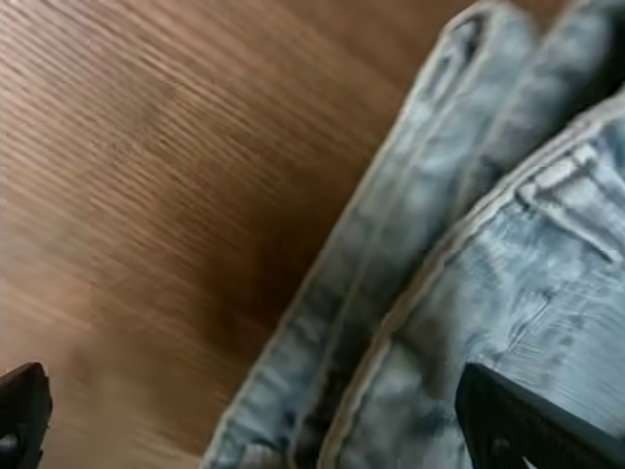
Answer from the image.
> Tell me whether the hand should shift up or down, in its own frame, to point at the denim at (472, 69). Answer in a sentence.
To aim directly at the denim at (472, 69), the end effector must shift, in its own frame, up.
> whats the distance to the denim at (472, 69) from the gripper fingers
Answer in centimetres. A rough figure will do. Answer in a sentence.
Distance from the claw tips to the denim at (472, 69) is estimated at 10 cm.
